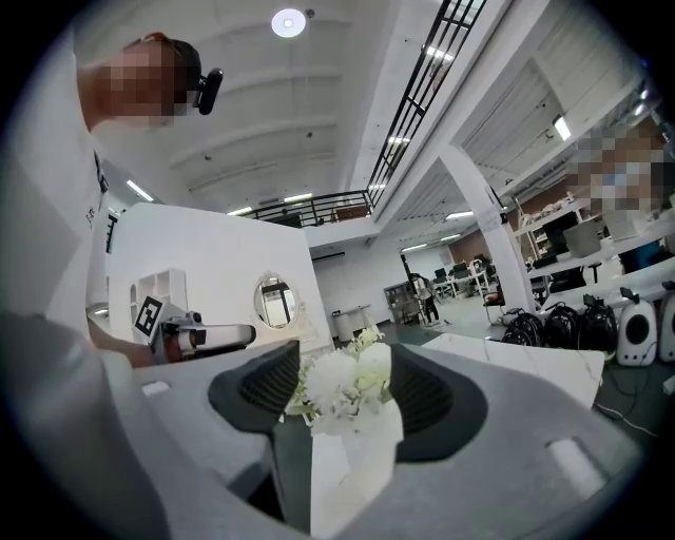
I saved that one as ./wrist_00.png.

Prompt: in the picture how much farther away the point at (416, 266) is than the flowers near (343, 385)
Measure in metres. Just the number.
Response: 6.00

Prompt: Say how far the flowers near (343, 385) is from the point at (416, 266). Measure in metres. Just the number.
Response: 6.72

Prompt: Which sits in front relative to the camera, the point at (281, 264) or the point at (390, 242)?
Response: point at (281, 264)

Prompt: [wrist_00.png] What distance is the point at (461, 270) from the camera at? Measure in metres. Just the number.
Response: 4.94

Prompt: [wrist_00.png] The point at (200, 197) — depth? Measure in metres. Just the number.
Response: 4.97

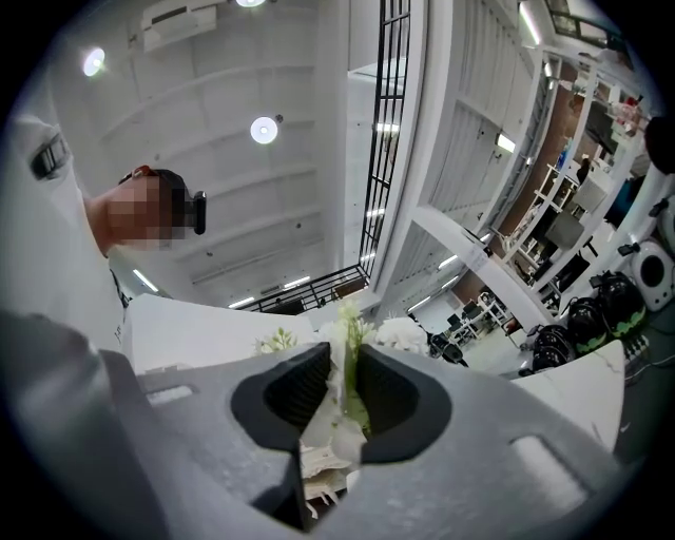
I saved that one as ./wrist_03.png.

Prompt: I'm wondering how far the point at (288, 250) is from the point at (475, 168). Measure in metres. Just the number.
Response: 6.42

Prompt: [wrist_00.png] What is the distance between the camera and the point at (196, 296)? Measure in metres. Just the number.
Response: 1.63

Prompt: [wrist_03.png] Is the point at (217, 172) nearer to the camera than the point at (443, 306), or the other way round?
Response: point at (217, 172)

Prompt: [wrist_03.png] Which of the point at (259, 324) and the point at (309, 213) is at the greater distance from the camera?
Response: point at (309, 213)

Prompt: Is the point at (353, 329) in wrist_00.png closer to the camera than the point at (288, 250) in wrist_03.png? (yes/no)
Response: yes

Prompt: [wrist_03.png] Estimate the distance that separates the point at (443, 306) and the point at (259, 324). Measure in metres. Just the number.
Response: 7.32

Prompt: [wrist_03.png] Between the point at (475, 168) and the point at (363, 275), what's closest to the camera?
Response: point at (475, 168)

